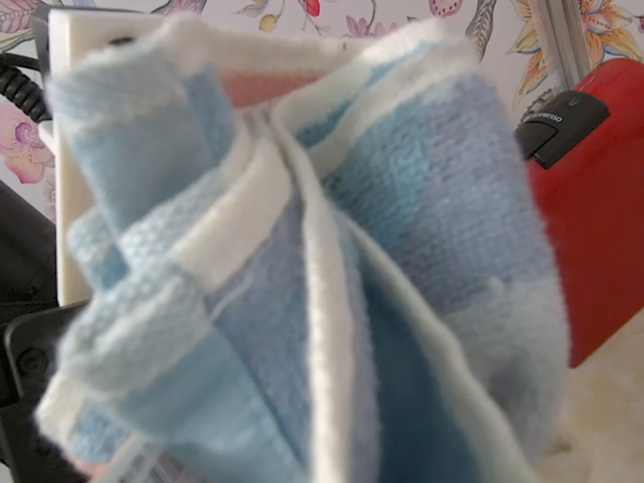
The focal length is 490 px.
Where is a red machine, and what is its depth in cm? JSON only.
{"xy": [603, 152], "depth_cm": 41.1}
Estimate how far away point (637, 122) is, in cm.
41.2
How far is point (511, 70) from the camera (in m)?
0.76
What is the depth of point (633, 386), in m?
0.44
